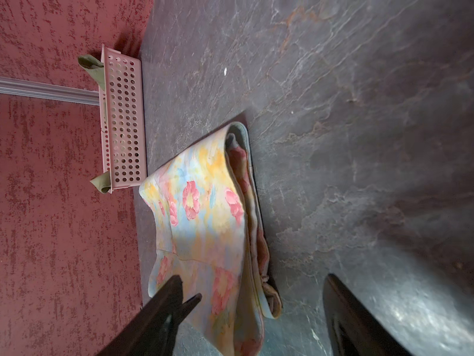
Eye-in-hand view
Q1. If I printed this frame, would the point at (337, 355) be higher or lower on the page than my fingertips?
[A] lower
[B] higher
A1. [A]

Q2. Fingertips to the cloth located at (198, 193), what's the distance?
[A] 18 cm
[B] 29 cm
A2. [A]

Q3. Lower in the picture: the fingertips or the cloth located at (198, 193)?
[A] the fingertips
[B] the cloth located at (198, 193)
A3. [A]

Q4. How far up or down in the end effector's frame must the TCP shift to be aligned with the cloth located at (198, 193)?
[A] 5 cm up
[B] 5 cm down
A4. [B]

